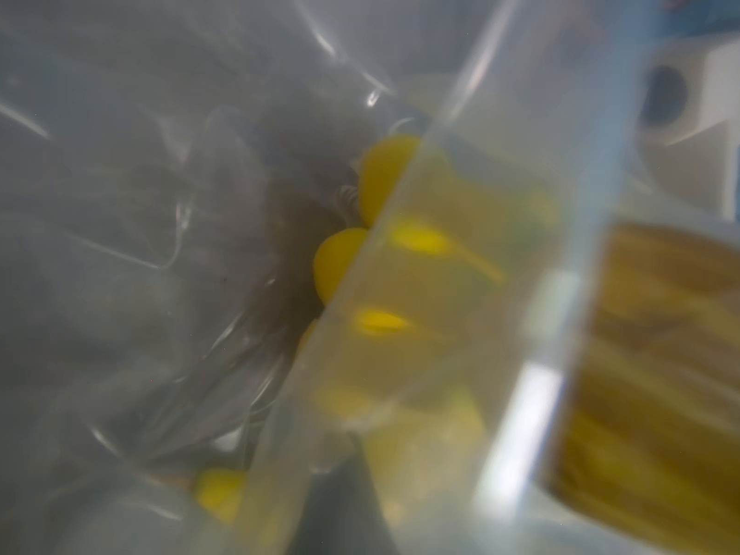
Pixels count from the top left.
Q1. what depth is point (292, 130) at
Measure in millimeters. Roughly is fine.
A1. approx. 99 mm

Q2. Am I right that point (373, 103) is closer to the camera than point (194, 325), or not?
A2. no

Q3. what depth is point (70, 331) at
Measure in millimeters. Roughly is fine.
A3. approx. 63 mm

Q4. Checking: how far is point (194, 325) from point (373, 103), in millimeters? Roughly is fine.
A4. approx. 106 mm

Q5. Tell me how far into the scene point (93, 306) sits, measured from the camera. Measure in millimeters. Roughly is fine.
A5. approx. 65 mm

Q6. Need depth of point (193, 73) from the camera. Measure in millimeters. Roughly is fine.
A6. approx. 73 mm

